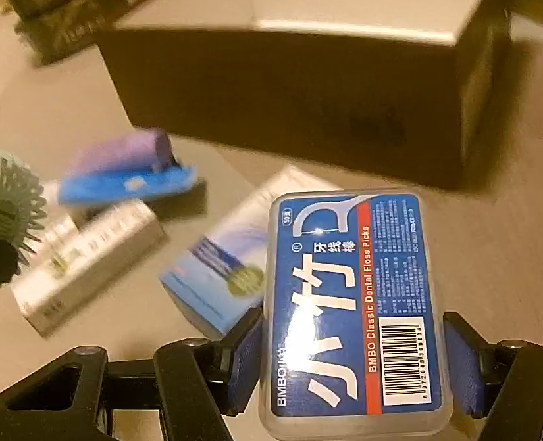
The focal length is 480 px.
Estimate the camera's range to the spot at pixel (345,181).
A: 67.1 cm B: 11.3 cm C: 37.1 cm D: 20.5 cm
C: 37.1 cm
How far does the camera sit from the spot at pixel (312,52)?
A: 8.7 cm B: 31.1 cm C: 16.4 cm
B: 31.1 cm
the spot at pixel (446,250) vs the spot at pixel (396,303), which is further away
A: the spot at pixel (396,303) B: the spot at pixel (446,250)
B: the spot at pixel (446,250)
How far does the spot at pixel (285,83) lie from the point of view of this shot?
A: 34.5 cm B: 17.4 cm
A: 34.5 cm
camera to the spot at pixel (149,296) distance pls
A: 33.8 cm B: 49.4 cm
A: 33.8 cm
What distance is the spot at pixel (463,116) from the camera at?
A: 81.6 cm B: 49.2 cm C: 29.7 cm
C: 29.7 cm
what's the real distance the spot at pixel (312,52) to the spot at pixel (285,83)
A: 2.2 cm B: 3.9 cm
B: 3.9 cm
